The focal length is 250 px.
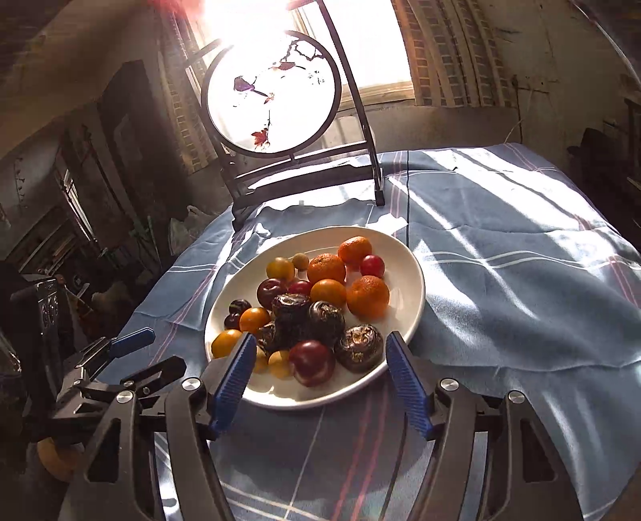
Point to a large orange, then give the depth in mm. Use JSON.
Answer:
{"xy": [226, 342], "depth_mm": 239}

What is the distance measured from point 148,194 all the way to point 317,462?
189.9 cm

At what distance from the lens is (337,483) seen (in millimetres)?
138

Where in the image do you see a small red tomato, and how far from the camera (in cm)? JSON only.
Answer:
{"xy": [372, 265], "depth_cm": 27.7}

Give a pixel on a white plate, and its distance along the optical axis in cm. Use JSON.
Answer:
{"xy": [404, 257], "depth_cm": 26.5}

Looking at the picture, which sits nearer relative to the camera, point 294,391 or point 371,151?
point 294,391

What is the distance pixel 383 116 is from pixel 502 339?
1086 millimetres

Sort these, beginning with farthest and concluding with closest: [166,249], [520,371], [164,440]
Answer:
[166,249], [164,440], [520,371]

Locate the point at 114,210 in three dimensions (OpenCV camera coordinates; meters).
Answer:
(-1.920, -0.582, 1.620)

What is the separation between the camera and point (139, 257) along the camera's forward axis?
1979 millimetres

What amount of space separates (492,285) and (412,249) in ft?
0.396

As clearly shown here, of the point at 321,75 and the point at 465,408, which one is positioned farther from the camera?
the point at 321,75

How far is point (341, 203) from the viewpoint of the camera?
1.631ft

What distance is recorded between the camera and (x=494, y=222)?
0.989 ft

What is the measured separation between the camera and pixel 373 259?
0.280 m

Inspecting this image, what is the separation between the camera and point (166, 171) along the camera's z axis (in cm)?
132.7

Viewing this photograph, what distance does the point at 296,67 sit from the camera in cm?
36.1

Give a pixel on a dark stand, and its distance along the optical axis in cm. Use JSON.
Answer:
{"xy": [305, 186], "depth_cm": 53.0}

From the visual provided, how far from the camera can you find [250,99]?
1.340ft

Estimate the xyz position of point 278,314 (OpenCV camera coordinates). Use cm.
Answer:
(-4.3, 4.1, 24.0)

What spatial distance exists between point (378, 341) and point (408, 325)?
29 millimetres
